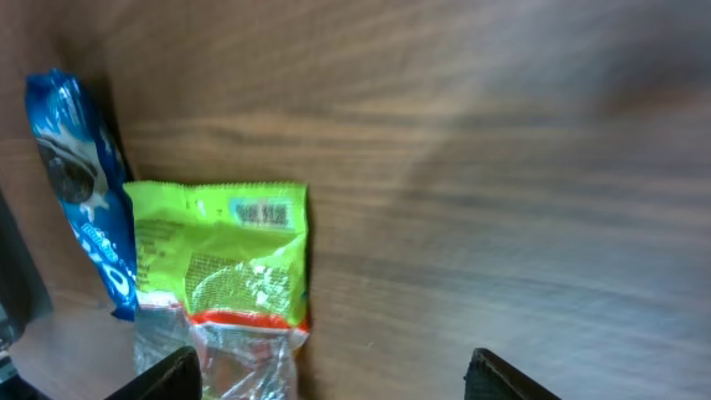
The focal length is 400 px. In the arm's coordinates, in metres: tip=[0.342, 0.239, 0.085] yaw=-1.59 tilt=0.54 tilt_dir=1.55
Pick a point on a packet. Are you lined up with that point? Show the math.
Packet: pixel (220, 234)
Going straight down, the gripper lands at: (449, 225)
Offset right in the picture ≈ -0.121 m
Offset up in the picture ≈ -0.029 m
Picture right, in the arm's axes = (cos(yaw), sin(yaw)) = (cos(-1.59), sin(-1.59)) = (-0.019, -1.000)
Picture up, in the arm's axes = (-sin(yaw), cos(yaw)) = (1.000, -0.019)
Move = offset right × picture right + offset up × picture up = -0.121 × (-0.019, -1.000) + (-0.029) × (1.000, -0.019) = (-0.027, 0.122) m
Goal = tip + move = (0.342, 0.239) + (-0.027, 0.122) = (0.315, 0.361) m
Length of the move = √((-0.027)² + 0.122²) = 0.125 m
Lined up (within 0.02 m)? 0.125 ≥ 0.02, so no
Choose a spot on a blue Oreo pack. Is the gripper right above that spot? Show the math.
Blue Oreo pack: pixel (80, 154)
Going straight down, the gripper lands at: (449, 225)
Offset right in the picture ≈ -0.227 m
Offset up in the picture ≈ 0.004 m
Picture right, in the arm's axes = (cos(yaw), sin(yaw)) = (cos(-1.59), sin(-1.59)) = (-0.019, -1.000)
Picture up, in the arm's axes = (-sin(yaw), cos(yaw)) = (1.000, -0.019)
Move = offset right × picture right + offset up × picture up = -0.227 × (-0.019, -1.000) + 0.004 × (1.000, -0.019) = (0.008, 0.227) m
Goal = tip + move = (0.342, 0.239) + (0.008, 0.227) = (0.350, 0.466) m
Length of the move = √(0.008² + 0.227²) = 0.227 m
Lined up (within 0.02 m)? 0.227 ≥ 0.02, so no
